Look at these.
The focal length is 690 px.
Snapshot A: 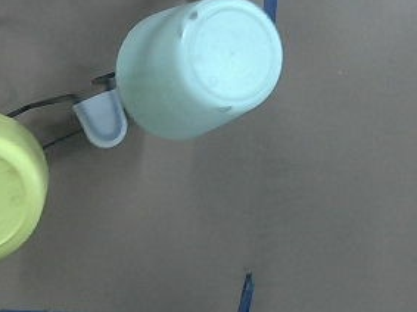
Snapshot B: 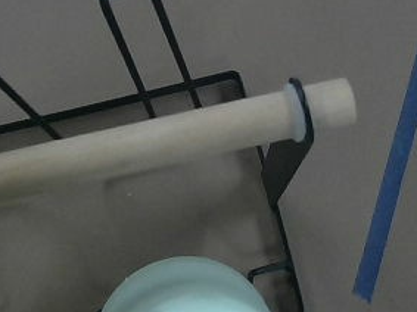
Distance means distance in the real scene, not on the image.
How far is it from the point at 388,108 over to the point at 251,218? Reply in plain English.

The distance is about 9.7 cm.

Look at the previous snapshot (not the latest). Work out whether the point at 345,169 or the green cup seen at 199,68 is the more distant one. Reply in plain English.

The point at 345,169 sits farther back.

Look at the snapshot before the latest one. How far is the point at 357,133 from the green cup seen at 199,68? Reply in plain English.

The distance is about 21.7 cm.

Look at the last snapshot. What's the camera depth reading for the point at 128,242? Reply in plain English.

Maybe 36.4 cm.

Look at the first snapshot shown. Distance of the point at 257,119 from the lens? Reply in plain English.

Roughly 49.6 cm.

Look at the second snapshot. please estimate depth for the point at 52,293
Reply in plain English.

The depth is 35.9 cm.

